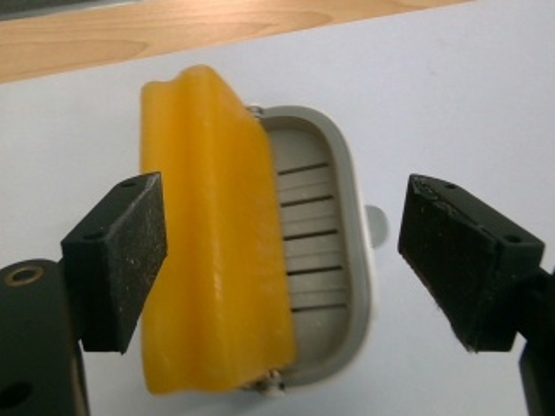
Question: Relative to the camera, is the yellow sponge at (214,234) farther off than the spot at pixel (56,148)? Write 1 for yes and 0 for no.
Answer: 0

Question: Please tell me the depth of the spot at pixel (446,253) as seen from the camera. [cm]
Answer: About 8.9cm.

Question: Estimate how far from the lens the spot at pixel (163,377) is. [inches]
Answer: I'd estimate 4.7in.

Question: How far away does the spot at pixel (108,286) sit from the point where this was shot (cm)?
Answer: Looks like 7.2cm.

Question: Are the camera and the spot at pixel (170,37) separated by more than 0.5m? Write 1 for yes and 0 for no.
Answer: 0

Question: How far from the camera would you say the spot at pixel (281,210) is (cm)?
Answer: Around 18.5cm.

